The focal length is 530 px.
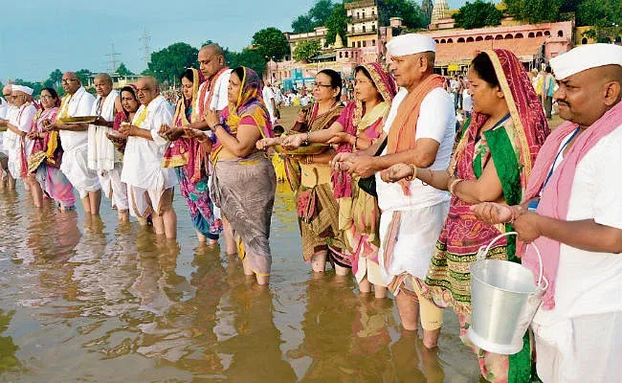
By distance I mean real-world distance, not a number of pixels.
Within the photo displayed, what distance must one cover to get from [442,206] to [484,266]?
998 mm

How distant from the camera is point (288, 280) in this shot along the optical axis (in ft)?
15.4

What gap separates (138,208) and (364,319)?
11.3 ft

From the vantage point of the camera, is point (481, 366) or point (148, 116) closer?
point (481, 366)

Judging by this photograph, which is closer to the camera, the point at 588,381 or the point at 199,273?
the point at 588,381

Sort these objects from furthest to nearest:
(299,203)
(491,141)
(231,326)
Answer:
(299,203) → (231,326) → (491,141)

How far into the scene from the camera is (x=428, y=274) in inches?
111

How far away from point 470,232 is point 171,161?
12.2 feet

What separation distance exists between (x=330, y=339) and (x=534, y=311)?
5.97ft

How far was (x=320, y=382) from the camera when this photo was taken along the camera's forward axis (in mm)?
2979

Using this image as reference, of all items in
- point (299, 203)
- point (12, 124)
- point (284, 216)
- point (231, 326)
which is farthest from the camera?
point (12, 124)

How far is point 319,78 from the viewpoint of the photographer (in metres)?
4.27

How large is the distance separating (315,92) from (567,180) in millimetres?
2765

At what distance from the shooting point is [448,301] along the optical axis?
274 centimetres

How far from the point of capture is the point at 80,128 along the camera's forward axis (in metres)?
7.05

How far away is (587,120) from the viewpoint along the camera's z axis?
189cm

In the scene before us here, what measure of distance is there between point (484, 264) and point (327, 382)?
1.33m

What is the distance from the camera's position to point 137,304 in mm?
4172

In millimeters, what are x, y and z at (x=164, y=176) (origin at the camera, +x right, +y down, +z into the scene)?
(-1634, -165, 5879)

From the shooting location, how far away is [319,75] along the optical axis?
4.32 m

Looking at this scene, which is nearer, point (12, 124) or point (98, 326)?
point (98, 326)

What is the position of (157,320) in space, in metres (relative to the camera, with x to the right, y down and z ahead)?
(-1.12, 0.94, 3.87)

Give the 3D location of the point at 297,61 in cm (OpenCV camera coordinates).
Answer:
(-183, -1708, 6962)
